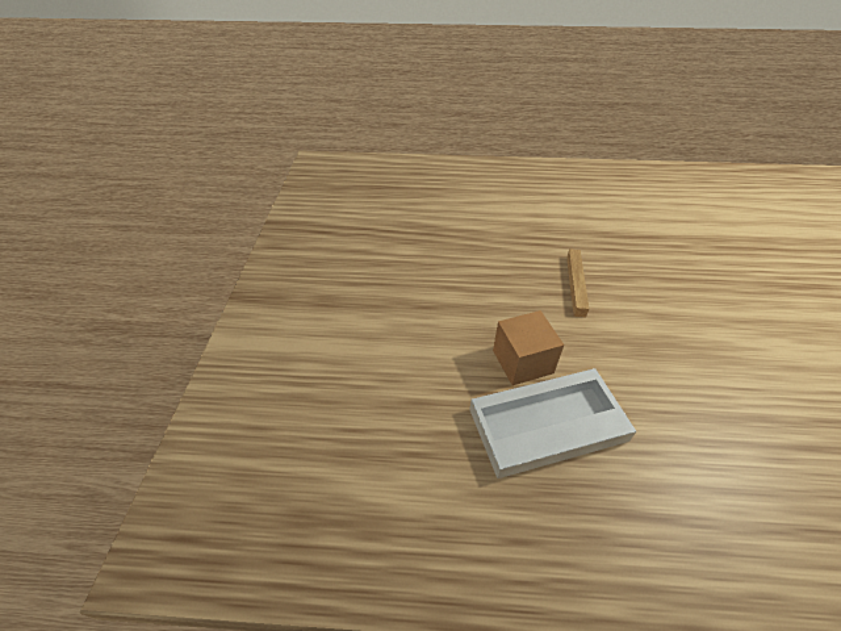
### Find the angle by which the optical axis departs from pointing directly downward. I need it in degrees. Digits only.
42

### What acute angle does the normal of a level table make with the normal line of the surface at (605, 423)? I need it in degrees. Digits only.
0

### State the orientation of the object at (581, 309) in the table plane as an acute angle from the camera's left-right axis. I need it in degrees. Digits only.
82

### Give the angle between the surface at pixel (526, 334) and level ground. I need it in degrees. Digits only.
0

